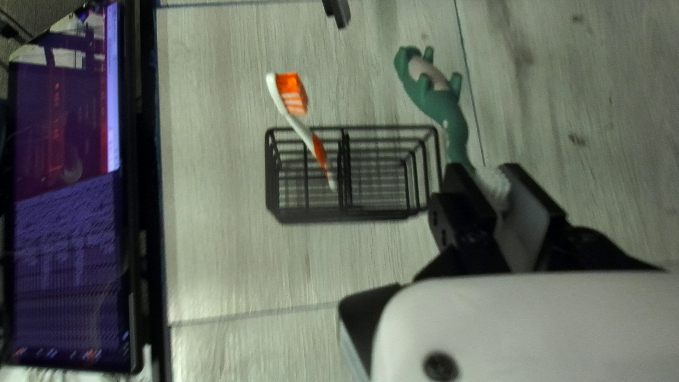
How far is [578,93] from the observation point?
399 mm

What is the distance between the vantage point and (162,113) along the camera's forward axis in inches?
14.30

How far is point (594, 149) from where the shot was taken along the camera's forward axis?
1.271ft

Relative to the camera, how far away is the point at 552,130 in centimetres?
38.9

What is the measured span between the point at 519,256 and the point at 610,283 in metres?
0.052

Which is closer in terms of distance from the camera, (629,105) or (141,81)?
(141,81)

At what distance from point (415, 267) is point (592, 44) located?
0.312 m

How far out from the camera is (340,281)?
0.345 metres

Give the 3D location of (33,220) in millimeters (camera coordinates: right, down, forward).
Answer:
(-317, 33, 401)

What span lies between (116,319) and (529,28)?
1.612ft

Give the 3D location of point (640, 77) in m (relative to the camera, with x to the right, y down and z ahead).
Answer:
(0.326, -0.118, 0.409)

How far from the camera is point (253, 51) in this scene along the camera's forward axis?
1.254 feet

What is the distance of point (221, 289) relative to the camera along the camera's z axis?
0.336m

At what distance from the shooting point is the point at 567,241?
117 millimetres

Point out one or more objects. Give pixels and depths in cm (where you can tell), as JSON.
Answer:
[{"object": "green toothbrush", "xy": [441, 106], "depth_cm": 20.0}, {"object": "black wire holder", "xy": [318, 215]}, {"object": "white-and-orange plastic toothbrush", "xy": [291, 96], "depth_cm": 20.7}, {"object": "lit screen", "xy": [63, 233], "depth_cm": 37.1}]

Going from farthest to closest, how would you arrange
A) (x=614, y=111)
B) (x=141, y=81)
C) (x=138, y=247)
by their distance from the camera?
(x=614, y=111) > (x=141, y=81) > (x=138, y=247)

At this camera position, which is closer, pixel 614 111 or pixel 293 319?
pixel 293 319

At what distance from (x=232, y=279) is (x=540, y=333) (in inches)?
11.87
